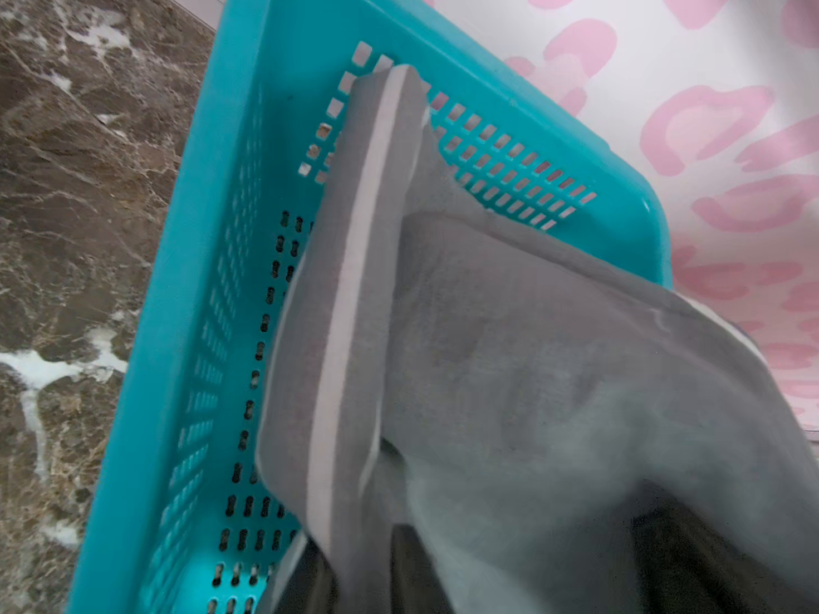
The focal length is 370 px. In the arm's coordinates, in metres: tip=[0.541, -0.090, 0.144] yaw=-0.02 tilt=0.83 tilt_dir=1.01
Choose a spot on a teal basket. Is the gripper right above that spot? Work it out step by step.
Teal basket: at (196, 351)
Spot straight below the gripper: (261, 484)
Error right in the image ≈ -0.041 m
Error up in the image ≈ 0.046 m
Image right, in the arm's axes = (cos(yaw), sin(yaw)) = (cos(-0.02), sin(-0.02)) = (1.000, -0.020)
Image up, in the arm's axes = (-sin(yaw), cos(yaw)) = (0.020, 1.000)
Move = error right × image right + error up × image up = -0.041 × (1.000, -0.020) + 0.046 × (0.020, 1.000) = (-0.040, 0.047) m
Target = tip + move = (0.541, -0.090) + (-0.040, 0.047) = (0.501, -0.043) m
Distance to move = √((-0.040)² + 0.047²) = 0.062 m
Lined up (within 0.02 m)? 0.062 ≥ 0.02, so no
